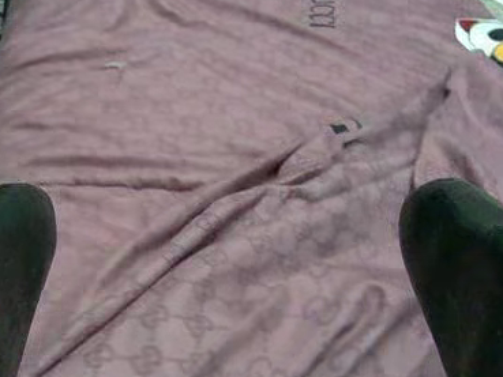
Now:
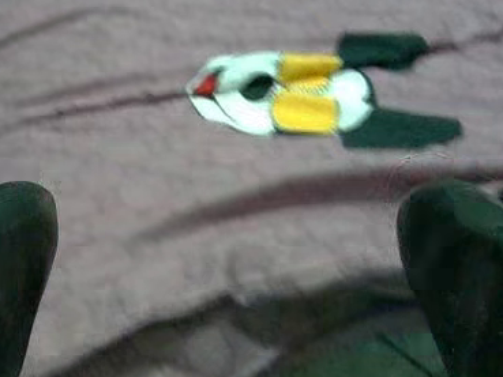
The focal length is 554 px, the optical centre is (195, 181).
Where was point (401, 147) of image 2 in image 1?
hidden
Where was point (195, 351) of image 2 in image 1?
out of view
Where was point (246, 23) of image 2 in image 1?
[295, 107]
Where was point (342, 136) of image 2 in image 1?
hidden
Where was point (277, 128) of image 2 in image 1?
hidden
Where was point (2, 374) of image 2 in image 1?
on the gripper
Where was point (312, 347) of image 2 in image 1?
out of view
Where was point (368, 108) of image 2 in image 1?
hidden
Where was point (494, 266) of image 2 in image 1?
on the gripper
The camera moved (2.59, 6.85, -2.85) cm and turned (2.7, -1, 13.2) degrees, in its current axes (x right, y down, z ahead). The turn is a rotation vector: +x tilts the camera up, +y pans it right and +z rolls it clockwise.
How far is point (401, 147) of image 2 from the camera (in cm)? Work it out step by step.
Match in image 1: hidden, so can't triangulate
Depth ~ 26.5 cm
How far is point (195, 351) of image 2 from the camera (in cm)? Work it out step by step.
Match in image 1: out of view, so can't triangulate
Depth ~ 19.8 cm
